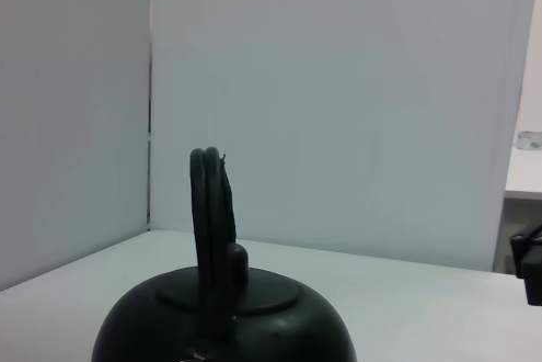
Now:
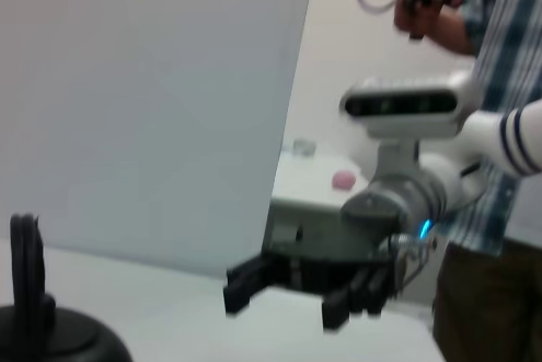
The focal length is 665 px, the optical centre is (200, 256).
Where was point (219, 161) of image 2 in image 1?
[440, 126]
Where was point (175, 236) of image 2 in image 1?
[388, 220]
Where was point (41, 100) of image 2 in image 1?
[232, 81]
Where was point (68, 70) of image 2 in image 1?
[260, 44]
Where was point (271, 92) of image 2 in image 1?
[504, 34]
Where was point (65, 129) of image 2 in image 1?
[258, 110]
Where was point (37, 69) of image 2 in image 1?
[228, 48]
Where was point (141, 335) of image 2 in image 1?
[354, 324]
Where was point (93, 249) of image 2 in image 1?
[293, 241]
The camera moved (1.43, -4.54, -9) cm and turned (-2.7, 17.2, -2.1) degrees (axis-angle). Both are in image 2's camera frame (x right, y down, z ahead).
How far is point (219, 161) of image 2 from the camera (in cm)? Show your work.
Match in image 1: (440, 126)
Lens distortion: small
Without the rotation = (440, 126) rotated by (2.7, -17.2, 2.1) degrees = (237, 107)
Parallax in y = 107 - 161 = -54 px
Pixels from centre = 107 - 256 = -149 px
Depth = (focal length * move down - pixels from centre * move ahead) / parallax = (665 * (-4.54) - (-149) * (-9)) / (-54) = (-3019.1 - 1341) / (-54) = -4360.1 / (-54) = 80.7 cm
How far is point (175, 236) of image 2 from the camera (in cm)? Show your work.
Match in image 1: (388, 220)
Lens distortion: small
Without the rotation = (388, 220) rotated by (2.7, -17.2, 2.1) degrees = (186, 193)
Parallax in y = 193 - 236 = -43 px
Pixels from centre = 193 - 256 = -63 px
Depth = (focal length * move down - pixels from centre * move ahead) / parallax = (665 * (-4.54) - (-63) * (-9)) / (-43) = (-3019.1 - 567) / (-43) = -3586.1 / (-43) = 83.4 cm
